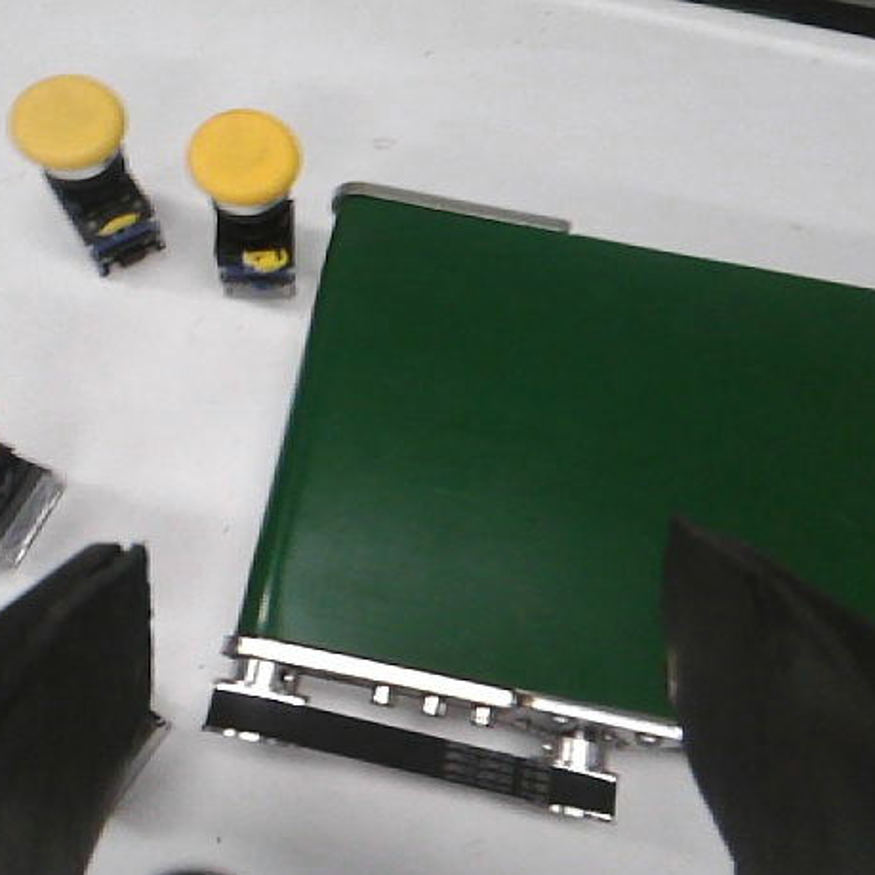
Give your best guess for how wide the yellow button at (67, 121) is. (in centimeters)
4

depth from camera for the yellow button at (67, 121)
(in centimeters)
31

